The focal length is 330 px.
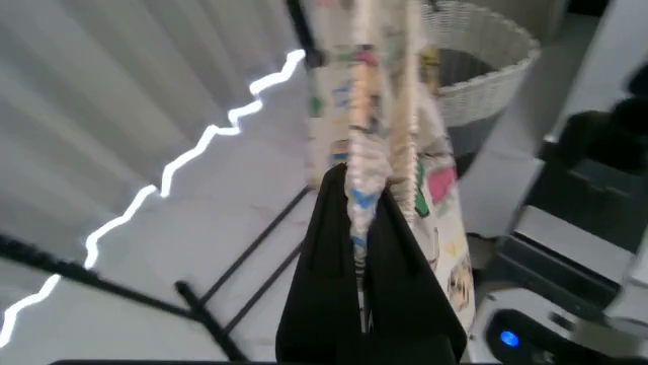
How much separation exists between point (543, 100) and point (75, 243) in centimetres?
185.8

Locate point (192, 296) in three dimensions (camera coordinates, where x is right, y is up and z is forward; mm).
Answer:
(-422, -372, 1096)

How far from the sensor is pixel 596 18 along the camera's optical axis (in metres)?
1.33

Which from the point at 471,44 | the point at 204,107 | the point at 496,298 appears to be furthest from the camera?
the point at 204,107

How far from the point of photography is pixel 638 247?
16.92 inches

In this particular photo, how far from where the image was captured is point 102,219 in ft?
4.41

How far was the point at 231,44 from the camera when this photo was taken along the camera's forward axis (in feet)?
4.60

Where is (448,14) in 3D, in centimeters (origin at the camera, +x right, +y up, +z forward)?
(34.8, 46.0, 88.4)

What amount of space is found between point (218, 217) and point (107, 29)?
2.373 ft

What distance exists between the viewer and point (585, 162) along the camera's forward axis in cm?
47.4

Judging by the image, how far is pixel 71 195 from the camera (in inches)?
47.84

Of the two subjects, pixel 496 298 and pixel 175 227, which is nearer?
pixel 496 298

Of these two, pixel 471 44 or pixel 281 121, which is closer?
pixel 471 44

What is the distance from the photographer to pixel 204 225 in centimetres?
127.0

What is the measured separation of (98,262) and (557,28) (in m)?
2.06

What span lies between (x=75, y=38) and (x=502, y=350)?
1.32m

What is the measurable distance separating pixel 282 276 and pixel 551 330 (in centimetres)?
78.1

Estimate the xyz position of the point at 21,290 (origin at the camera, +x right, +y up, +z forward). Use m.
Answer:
(-1.129, -0.400, 1.247)

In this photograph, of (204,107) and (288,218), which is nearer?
(288,218)

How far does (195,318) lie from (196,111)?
0.87 metres

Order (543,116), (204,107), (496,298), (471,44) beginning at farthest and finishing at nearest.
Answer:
(204,107) → (543,116) → (471,44) → (496,298)

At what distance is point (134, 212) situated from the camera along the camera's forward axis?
1392 mm

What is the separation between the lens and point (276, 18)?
150.4 centimetres
